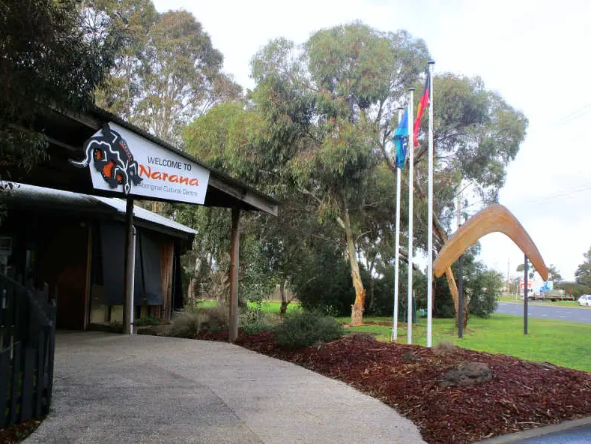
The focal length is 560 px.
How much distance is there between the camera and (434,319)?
3051 cm

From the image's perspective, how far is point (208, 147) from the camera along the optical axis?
25.9 m

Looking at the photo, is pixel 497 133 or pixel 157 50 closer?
pixel 497 133

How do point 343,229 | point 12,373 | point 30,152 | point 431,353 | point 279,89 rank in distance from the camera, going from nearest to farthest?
point 12,373 < point 30,152 < point 431,353 < point 279,89 < point 343,229

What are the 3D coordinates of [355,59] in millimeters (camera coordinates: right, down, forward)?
(2370, -6413, 22248)

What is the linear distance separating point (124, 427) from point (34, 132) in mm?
3494

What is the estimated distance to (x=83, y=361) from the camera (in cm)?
899

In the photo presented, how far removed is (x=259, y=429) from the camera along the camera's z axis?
5.65 m

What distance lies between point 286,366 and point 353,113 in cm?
1473

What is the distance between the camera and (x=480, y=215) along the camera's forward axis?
498 inches

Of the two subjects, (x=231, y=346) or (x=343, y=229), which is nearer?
(x=231, y=346)

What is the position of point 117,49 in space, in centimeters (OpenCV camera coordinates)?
(-237, -230, 750)

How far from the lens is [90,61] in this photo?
7.06 metres

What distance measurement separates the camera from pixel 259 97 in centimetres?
2200

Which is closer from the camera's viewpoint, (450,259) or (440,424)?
(440,424)

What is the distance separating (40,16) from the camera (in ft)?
20.5

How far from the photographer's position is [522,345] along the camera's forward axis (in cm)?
1611

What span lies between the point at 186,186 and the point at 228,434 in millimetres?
6587

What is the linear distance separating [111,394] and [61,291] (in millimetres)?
8443

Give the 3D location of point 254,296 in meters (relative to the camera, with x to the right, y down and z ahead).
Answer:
(-1.13, 2.04, 15.38)

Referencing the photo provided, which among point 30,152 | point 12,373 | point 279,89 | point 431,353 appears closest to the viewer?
point 12,373

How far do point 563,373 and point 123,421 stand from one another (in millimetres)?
6085

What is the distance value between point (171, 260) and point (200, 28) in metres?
19.2
